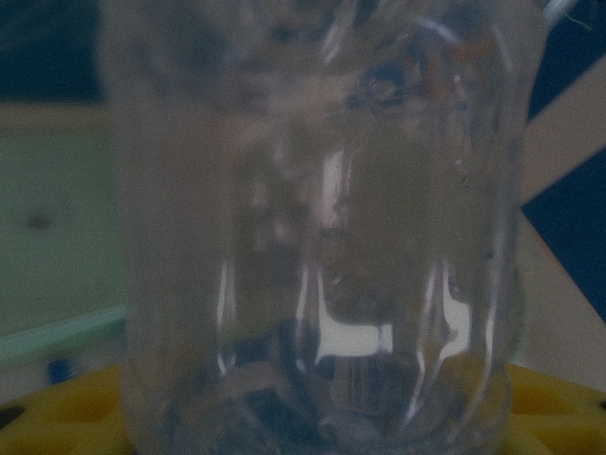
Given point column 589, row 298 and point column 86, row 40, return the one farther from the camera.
Point column 589, row 298.
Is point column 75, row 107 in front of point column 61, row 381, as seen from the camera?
No.
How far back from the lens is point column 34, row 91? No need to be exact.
16 in.
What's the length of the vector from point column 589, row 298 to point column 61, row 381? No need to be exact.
30 in.
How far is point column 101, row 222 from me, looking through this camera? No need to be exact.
17 in.
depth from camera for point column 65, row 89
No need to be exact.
17 in.
